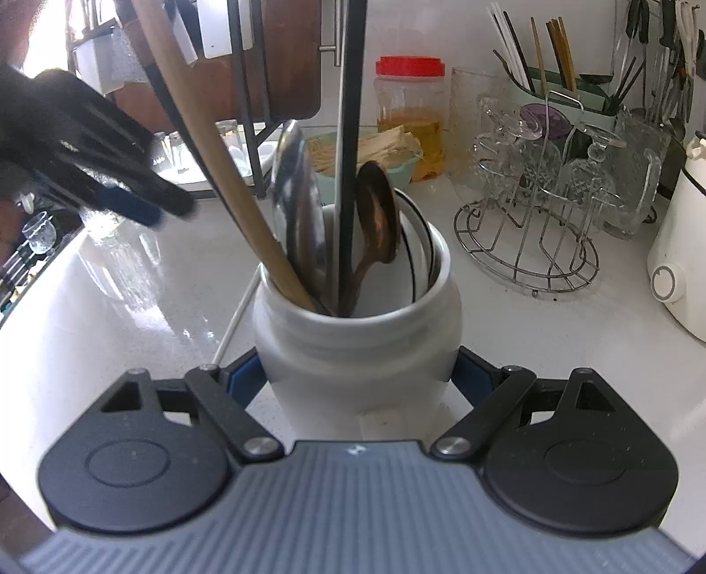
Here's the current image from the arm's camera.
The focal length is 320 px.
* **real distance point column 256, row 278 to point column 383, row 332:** 22.9 cm.
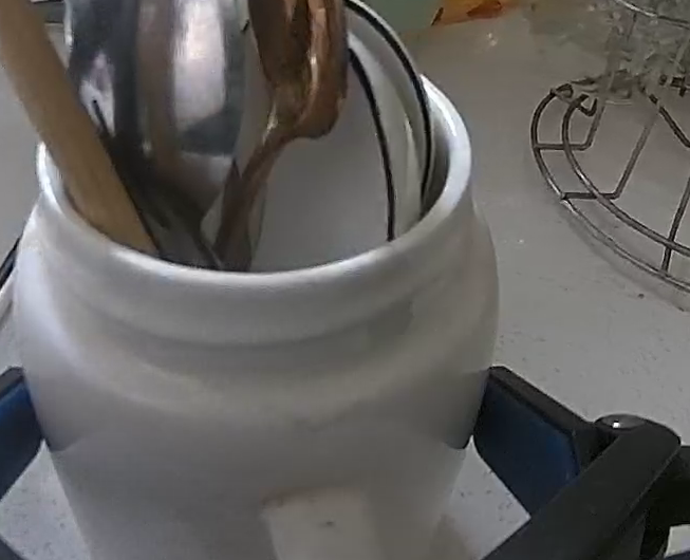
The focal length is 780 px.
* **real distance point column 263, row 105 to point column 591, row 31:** 37.3 cm.
